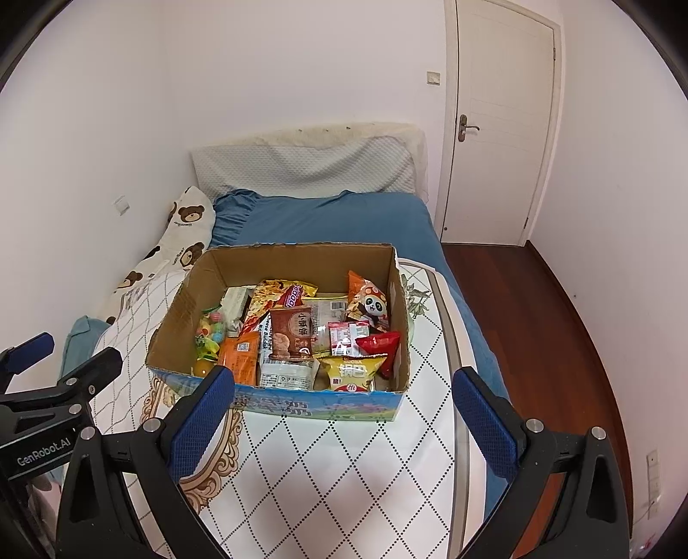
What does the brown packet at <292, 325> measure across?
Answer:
5.5 cm
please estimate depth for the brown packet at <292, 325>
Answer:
35.9 cm
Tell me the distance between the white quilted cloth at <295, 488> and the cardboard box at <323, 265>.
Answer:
31.2 cm
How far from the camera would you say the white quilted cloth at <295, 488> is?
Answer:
23.9 cm
